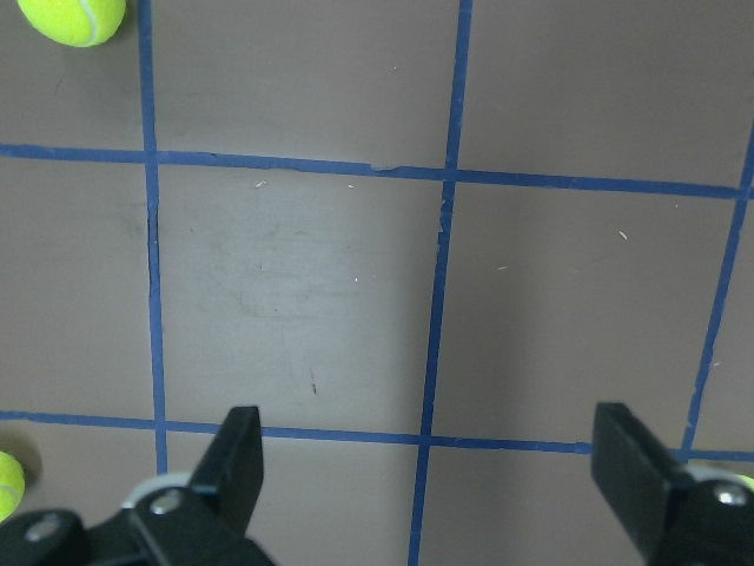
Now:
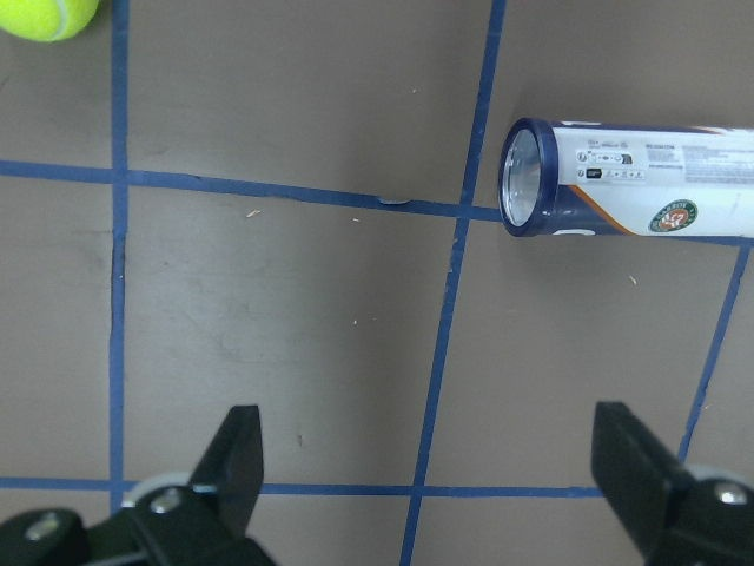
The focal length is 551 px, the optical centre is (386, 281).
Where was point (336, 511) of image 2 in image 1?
[350, 456]
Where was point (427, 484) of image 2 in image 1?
[433, 433]
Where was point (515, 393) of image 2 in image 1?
[512, 347]
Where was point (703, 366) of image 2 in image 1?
[708, 321]
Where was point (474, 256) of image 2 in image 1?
[462, 216]
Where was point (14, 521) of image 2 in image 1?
on the gripper
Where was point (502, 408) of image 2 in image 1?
[500, 362]
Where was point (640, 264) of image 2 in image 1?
[630, 220]
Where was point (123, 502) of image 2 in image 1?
[166, 441]
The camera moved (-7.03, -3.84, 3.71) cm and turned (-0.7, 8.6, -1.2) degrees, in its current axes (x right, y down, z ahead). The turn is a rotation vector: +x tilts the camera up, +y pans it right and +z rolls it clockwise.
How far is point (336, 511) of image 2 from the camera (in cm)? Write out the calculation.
In image 1: (350, 456)
Lens distortion: small
Without the rotation = (350, 456) rotated by (0.7, -8.6, 1.2) degrees = (262, 451)
Shift in x = 262 − 336 = -74 px
Pixels from centre = 262 − 386 = -124 px
Depth = (focal length × move right − pixels from centre × move ahead) / shift = (551 × (-7.03) − (-124) × 3.71) / (-74) = (-3873.53 − (-460.04)) / (-74) = -3413.49 / (-74) = 46.1 cm
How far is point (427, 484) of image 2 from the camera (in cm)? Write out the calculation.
In image 1: (433, 433)
Lens distortion: small
Without the rotation = (433, 433) rotated by (0.7, -8.6, 1.2) degrees = (347, 426)
Shift in x = 347 − 427 = -80 px
Pixels from centre = 347 − 386 = -39 px
Depth = (focal length × move right − pixels from centre × move ahead) / shift = (551 × (-7.03) − (-39) × 3.71) / (-80) = (-3873.53 − (-144.69)) / (-80) = -3728.84 / (-80) = 46.6 cm
